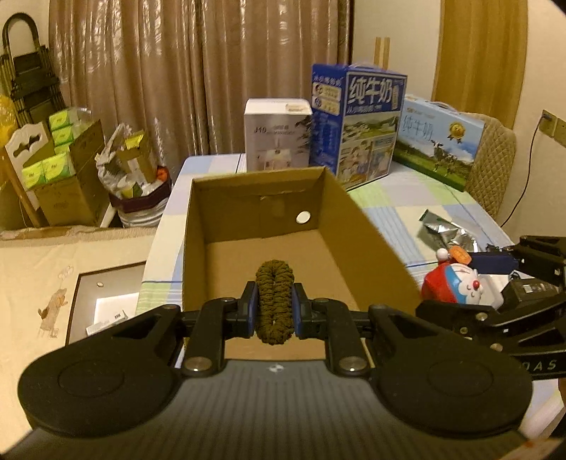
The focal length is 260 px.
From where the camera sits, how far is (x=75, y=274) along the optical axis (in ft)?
2.318

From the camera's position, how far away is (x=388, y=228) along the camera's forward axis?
1.633ft

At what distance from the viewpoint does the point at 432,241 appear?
1.524 ft

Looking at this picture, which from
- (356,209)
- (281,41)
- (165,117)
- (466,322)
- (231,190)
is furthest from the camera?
(165,117)

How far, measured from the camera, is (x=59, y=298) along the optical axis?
24.46 inches

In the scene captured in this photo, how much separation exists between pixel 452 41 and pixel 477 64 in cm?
13.9

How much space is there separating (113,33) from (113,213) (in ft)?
3.497

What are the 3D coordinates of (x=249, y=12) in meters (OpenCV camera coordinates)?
(-0.147, -1.140, 1.088)

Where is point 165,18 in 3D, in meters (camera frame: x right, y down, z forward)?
(-0.620, -1.140, 1.036)

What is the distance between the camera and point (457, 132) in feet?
1.821

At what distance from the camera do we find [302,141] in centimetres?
52.2

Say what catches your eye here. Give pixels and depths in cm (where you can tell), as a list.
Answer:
- white box [278,132]: 50.7 cm
- open cardboard box [336,216]: 39.7 cm
- blue milk carton case [357,124]: 49.4 cm
- silver foil pouch [443,232]: 42.7 cm
- figurine [460,287]: 13.2 cm
- dark olive braided hair tie [274,301]

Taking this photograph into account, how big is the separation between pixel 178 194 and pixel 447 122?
28.14 inches

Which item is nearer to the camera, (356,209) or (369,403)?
(369,403)

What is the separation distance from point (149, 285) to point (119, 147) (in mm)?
856

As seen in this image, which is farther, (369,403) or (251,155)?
(251,155)

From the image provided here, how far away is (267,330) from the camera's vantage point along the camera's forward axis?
0.382 feet

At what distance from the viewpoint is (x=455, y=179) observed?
2.027 feet
